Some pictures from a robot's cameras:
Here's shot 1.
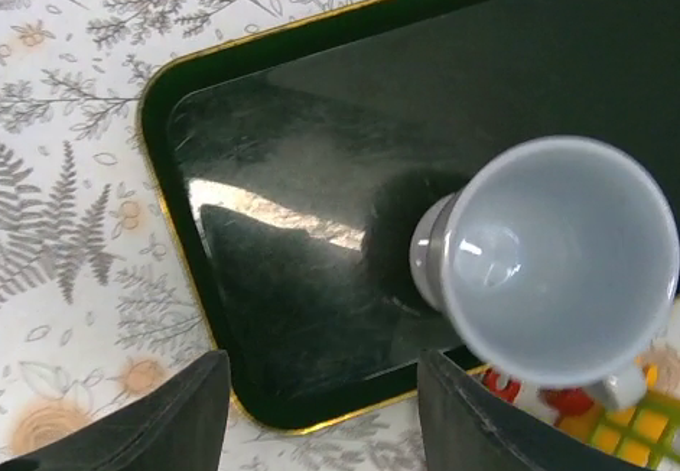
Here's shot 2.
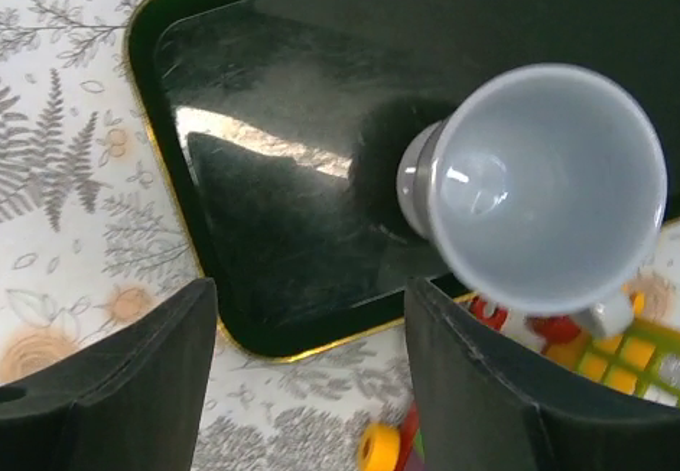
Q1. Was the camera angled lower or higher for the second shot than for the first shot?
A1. lower

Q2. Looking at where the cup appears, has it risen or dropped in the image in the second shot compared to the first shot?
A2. risen

